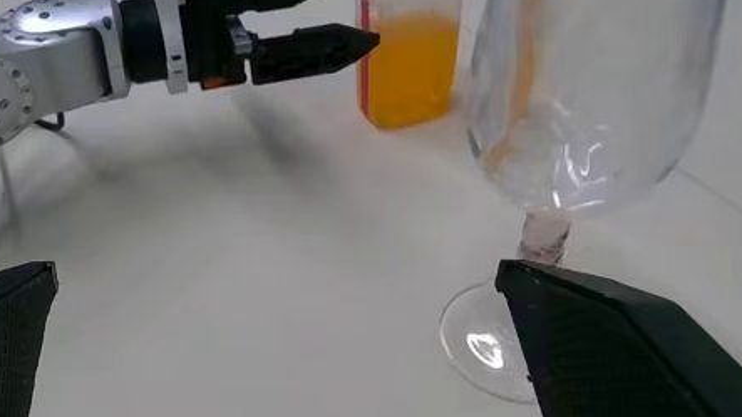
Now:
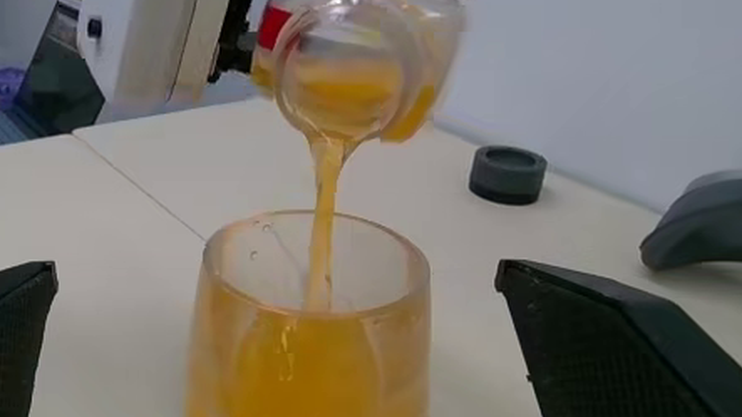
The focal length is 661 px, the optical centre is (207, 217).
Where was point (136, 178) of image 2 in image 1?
out of view
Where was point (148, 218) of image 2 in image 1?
out of view
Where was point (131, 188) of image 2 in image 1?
out of view
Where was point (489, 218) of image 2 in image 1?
out of view
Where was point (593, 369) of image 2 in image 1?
on the gripper
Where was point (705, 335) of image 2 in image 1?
on the gripper
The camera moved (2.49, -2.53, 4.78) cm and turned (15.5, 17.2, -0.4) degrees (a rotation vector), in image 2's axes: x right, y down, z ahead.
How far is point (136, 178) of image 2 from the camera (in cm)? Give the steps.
In image 1: out of view, so can't triangulate
Estimated depth ≈ 62.8 cm
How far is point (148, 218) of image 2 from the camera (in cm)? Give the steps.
In image 1: out of view, so can't triangulate
Estimated depth ≈ 55.8 cm
